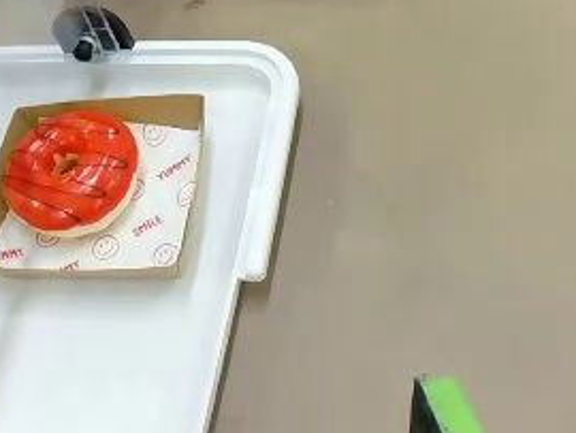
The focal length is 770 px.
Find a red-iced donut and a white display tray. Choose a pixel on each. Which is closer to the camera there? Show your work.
Red-iced donut: at (69, 173), depth ≈ 49.9 cm
White display tray: at (88, 372), depth ≈ 45.1 cm
Depths: 45.1 < 49.9
Answer: white display tray
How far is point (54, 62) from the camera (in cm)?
58.1
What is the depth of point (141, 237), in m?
0.484
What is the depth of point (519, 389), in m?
0.388
